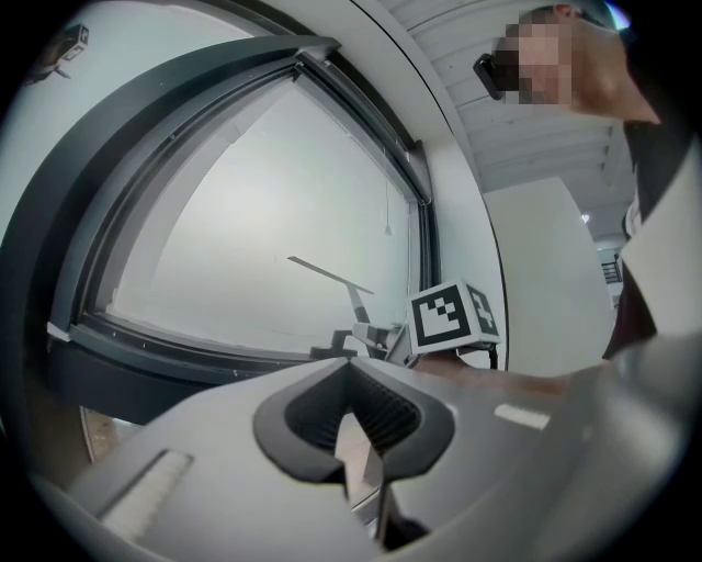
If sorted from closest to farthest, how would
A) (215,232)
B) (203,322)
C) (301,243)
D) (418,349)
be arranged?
(418,349) → (203,322) → (215,232) → (301,243)

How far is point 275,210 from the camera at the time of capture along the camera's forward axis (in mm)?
286

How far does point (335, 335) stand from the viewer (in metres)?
0.332

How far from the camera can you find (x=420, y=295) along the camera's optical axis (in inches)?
6.60

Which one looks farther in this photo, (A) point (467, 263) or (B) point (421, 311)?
(A) point (467, 263)

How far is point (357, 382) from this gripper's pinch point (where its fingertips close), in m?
0.018

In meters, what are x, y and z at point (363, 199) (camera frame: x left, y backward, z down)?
(-0.046, -0.503, -0.272)

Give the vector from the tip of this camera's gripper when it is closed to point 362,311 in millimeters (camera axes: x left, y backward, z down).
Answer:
(-15, -181, -3)

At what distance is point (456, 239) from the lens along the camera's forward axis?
65.5 centimetres

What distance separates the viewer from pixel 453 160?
76.2 cm

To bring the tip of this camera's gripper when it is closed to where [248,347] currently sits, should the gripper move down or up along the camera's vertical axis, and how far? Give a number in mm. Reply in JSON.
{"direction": "down", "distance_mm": 48}

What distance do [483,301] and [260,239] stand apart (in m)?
0.330

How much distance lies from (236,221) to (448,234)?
805mm

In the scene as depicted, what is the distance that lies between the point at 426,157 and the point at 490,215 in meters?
0.673

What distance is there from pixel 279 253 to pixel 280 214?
0.078 m

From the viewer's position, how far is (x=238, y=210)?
0.772 feet

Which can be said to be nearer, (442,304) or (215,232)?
(442,304)

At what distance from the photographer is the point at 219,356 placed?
6.28 inches

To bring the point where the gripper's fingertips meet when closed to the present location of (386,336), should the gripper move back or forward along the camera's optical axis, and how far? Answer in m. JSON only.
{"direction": "forward", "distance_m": 0.087}

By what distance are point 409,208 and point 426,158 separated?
1.710ft

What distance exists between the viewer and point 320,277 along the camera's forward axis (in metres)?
0.349

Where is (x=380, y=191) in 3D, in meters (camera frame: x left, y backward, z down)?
(-0.119, -0.592, -0.356)

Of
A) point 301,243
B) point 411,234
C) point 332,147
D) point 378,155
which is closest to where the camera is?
point 301,243

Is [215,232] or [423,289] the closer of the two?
[215,232]

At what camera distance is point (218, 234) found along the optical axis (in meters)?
0.211

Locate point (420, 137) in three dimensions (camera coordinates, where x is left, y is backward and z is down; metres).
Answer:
(-0.535, -0.951, -1.093)

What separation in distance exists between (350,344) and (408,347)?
225 millimetres
